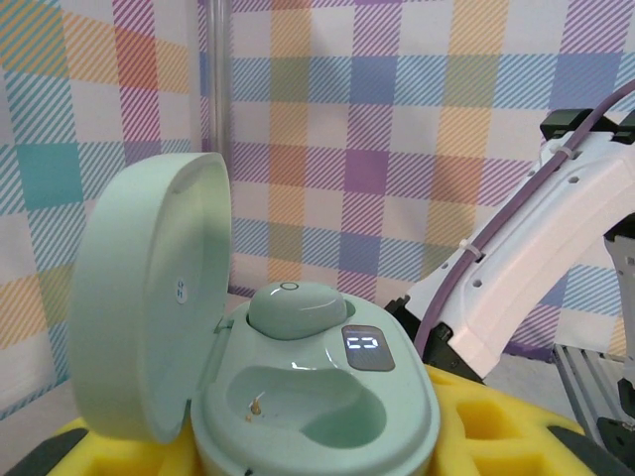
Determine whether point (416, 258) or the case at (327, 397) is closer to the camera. case at (327, 397)
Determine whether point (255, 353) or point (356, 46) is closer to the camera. point (255, 353)
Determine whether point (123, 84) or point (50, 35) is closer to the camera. point (50, 35)
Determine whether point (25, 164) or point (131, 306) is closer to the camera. point (131, 306)
